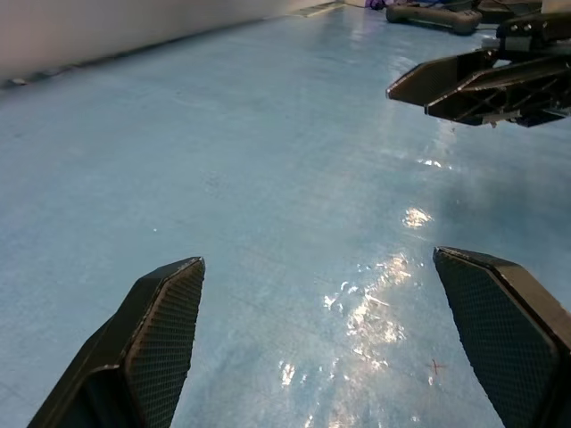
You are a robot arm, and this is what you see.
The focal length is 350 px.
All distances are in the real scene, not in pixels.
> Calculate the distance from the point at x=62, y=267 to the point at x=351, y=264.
Estimated: 16.0 cm.
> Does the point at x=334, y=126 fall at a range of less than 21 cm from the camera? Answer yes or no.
No.
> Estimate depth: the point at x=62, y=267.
It's roughly 18.6 cm from the lens.
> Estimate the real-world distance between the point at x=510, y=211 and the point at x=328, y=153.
Roughly 14.5 cm.
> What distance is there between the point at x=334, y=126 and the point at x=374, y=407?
About 26.7 cm, straight-line.
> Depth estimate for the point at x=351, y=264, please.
20.4 cm.
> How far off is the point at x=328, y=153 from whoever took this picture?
It's about 30.4 cm away.
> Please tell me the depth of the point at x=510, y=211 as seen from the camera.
Roughly 24.8 cm from the viewpoint.
